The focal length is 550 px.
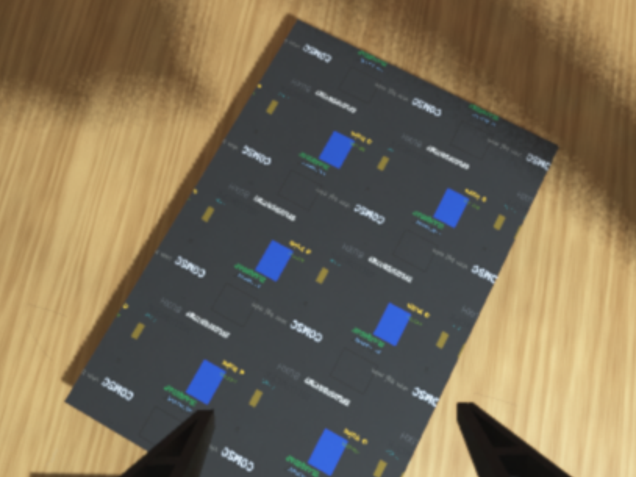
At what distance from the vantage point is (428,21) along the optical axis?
314 mm

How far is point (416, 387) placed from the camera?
0.867ft

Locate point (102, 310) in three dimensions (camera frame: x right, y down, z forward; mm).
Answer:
(-112, 37, 289)

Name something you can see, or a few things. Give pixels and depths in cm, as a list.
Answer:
- book (319, 288): 27.4 cm

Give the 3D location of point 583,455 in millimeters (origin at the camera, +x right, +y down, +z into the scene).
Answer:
(130, 106, 269)

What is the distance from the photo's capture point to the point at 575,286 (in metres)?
0.28

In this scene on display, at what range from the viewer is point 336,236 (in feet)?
0.92

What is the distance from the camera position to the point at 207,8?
0.32 metres

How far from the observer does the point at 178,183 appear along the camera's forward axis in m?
0.30

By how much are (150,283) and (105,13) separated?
165mm

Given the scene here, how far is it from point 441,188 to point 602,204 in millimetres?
90

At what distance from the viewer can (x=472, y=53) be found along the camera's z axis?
310 millimetres

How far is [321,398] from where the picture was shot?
0.869 ft
